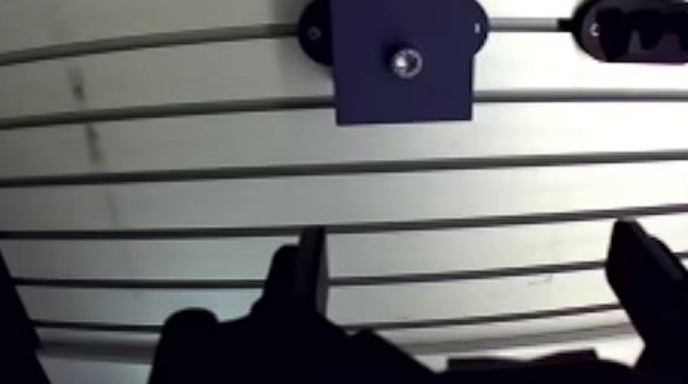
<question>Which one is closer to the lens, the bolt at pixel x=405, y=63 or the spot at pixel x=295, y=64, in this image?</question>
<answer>the bolt at pixel x=405, y=63</answer>
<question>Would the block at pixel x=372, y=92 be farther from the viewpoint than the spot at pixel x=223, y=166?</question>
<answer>nope</answer>
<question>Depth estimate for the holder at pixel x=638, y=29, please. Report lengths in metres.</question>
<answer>0.319 m</answer>
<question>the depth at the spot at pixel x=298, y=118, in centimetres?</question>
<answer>38.9 cm</answer>
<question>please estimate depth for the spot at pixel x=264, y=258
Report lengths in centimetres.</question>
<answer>44.7 cm</answer>
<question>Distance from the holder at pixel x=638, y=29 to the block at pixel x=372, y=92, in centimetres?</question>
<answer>17.4 cm</answer>
